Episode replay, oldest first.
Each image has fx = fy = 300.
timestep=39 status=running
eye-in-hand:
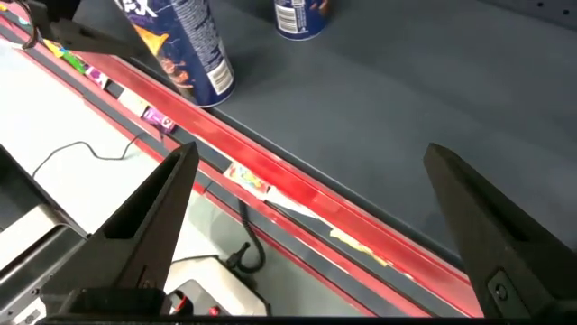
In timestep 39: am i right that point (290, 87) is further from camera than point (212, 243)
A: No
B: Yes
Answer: A
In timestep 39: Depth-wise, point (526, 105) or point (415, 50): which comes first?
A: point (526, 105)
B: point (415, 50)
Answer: A
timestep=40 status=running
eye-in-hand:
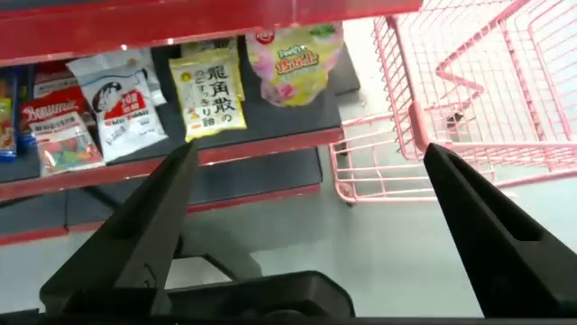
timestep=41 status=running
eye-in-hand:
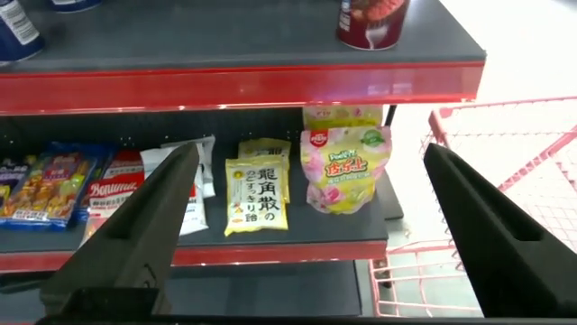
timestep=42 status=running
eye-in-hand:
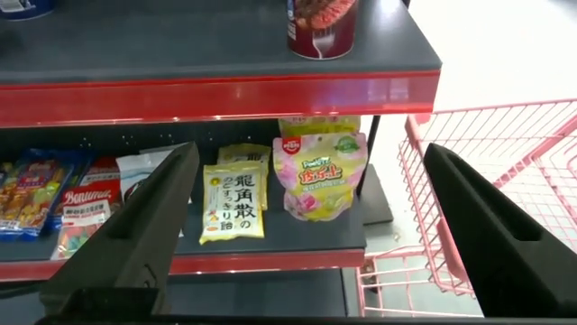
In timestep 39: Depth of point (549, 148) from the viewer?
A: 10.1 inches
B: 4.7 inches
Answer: A
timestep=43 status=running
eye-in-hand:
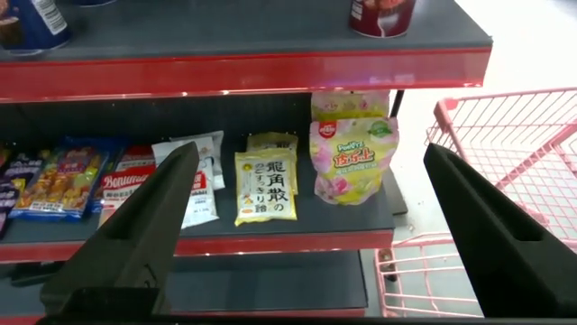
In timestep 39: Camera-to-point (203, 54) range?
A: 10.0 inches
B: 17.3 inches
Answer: A
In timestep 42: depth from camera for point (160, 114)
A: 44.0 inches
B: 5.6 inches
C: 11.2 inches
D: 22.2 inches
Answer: C
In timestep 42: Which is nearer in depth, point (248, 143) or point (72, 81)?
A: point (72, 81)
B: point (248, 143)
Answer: A
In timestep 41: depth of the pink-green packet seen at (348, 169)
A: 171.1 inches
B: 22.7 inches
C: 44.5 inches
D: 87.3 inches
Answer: B
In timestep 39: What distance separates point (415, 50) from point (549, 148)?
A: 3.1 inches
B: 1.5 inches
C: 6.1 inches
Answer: C
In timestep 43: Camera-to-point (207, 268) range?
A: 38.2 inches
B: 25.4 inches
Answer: A
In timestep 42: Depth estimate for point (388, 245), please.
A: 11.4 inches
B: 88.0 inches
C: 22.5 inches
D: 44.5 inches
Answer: D
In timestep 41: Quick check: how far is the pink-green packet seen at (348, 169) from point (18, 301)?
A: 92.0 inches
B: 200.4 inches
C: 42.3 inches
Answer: C
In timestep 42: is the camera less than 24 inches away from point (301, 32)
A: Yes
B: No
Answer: A
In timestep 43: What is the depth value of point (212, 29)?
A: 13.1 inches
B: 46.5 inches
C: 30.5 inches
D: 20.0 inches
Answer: A
